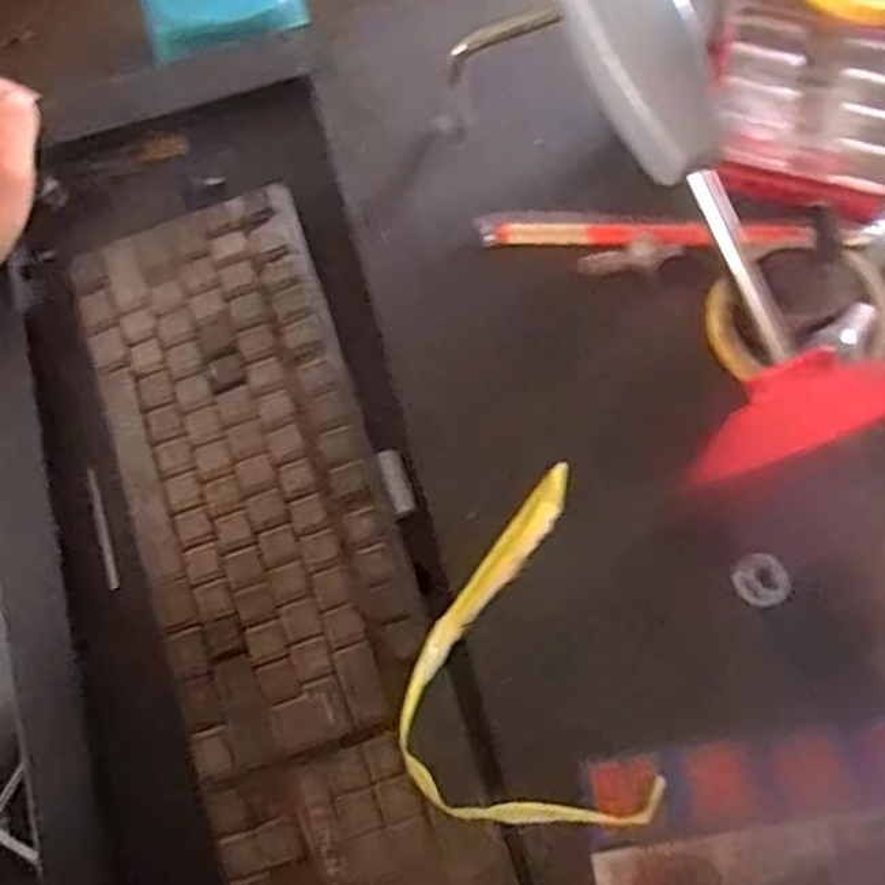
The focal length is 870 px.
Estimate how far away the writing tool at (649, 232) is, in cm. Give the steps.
Opposite edges: (477, 230), (812, 237)
Actual size across the view ≈ 17.7 cm
Size in the image = √((812 - 477)² + (237 - 230)²) = 335 px
Distance from the camera = focal length × actual size / size in the image = 870 × 17.7 / 335 = 46.0 cm
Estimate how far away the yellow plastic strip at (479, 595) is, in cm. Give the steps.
Opposite edges: (544, 476), (649, 824)
Actual size across the view ≈ 16.6 cm
Size in the image = √((649 - 544)² + (824 - 476)²) = 363 px
Distance from the camera = focal length × actual size / size in the image = 870 × 16.6 / 363 = 39.8 cm
